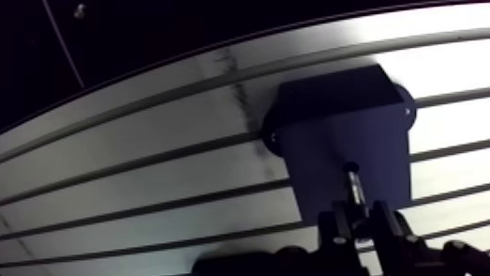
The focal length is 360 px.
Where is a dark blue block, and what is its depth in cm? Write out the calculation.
Position in the image: (336, 123)
Opposite edges: (280, 156), (408, 132)
Apparent size = √((408 − 280)² + (156 − 132)²) = 130 px
Physical size ≈ 7.6 cm
Distance = focal length × physical size ÷ apparent size = 360 × 7.6 ÷ 130 = 21.0 cm
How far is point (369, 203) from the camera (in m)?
0.229
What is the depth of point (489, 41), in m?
0.230
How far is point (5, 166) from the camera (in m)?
0.290
